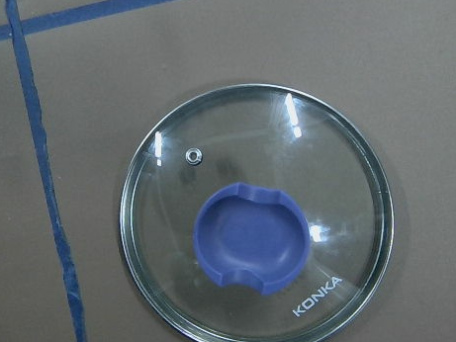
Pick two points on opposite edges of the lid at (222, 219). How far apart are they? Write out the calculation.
Actual size ≈ 17.4 cm
Edge pixels: (121, 219), (392, 219)
Size in the image = 392 − 121 = 271 px
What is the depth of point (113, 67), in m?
0.303
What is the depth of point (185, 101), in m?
0.301
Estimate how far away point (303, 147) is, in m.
0.297
